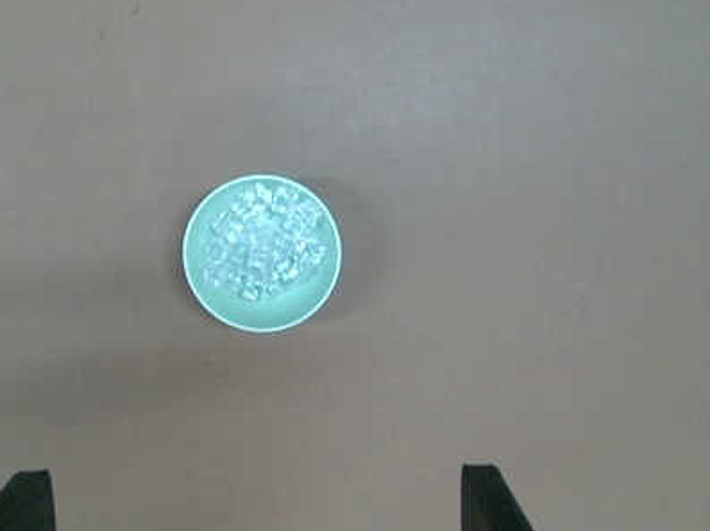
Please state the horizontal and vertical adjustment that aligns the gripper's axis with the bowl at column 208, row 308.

left 68 mm and down 59 mm

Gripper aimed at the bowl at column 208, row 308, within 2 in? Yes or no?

no

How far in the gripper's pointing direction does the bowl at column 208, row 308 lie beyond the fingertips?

427 mm

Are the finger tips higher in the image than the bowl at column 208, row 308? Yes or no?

no

